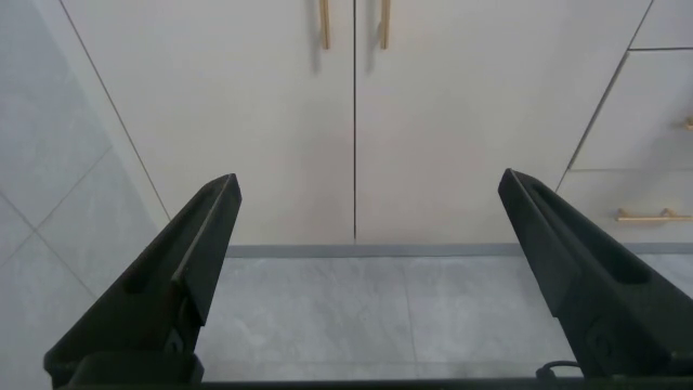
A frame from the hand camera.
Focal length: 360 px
### What's the z-distance of the spot at (252, 278) from the camera?
Somewhere near 91.0 cm.

### What's the z-distance of the spot at (110, 163) from the camera?
Somewhere near 62.6 cm.

### What's the z-distance of the spot at (264, 226) from the camera?
Somewhere near 79.8 cm.

